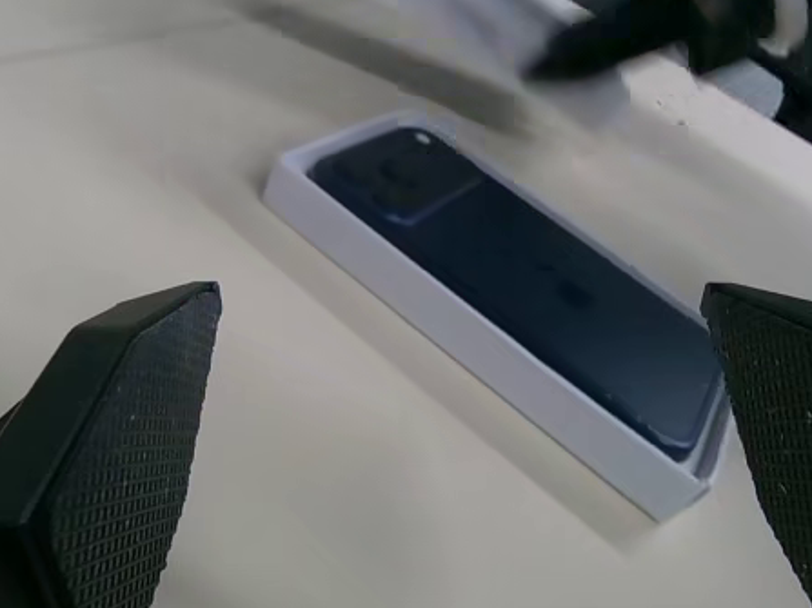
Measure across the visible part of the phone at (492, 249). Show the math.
Real size ≈ 15.0 cm
Opposite edges: (352, 147), (710, 408)
Apparent size = √((710 − 352)² + (408 − 147)²) = 443 px
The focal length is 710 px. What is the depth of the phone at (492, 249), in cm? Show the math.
Depth = focal length × real size ÷ apparent size = 710 × 15.0 ÷ 443 = 24.0 cm
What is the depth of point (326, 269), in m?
0.240
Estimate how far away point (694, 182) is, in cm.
45.2
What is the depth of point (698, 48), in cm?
31.3
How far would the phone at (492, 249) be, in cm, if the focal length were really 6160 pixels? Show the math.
Depth = focal length × real size ÷ apparent size = 6160 × 15.0 ÷ 443 = 208.6 cm
